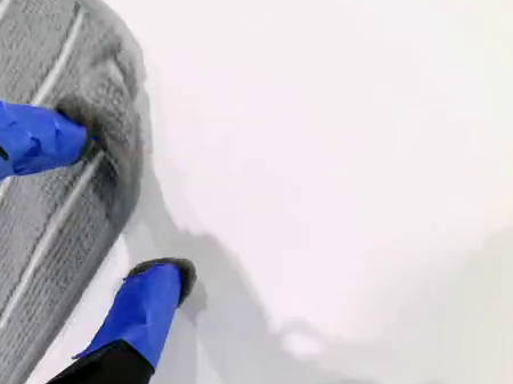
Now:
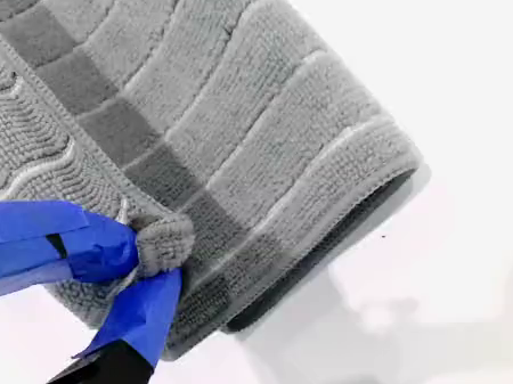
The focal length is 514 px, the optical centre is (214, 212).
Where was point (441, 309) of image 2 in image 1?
out of view
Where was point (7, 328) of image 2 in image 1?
out of view
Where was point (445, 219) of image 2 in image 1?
out of view
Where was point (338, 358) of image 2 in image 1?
out of view
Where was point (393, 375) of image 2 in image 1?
out of view
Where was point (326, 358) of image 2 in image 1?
out of view
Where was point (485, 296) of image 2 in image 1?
out of view
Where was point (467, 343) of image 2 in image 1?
out of view
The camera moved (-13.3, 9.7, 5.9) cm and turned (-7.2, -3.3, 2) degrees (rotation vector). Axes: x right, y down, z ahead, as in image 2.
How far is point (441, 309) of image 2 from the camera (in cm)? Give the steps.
In image 1: out of view, so can't triangulate
Depth by eye ≈ 16.5 cm
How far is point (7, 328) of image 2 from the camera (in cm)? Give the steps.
In image 1: out of view, so can't triangulate
Depth by eye ≈ 26.2 cm
